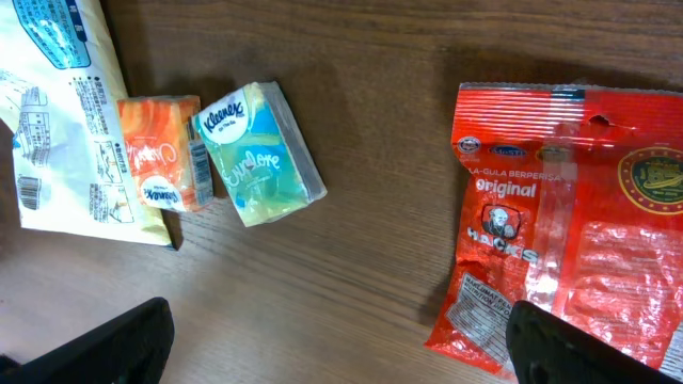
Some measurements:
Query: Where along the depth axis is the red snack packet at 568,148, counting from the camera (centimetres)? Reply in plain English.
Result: About 14.3 cm.
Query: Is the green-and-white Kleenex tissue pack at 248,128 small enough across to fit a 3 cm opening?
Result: no
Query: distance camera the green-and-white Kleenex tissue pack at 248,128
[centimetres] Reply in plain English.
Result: I'd estimate 19.0 cm.
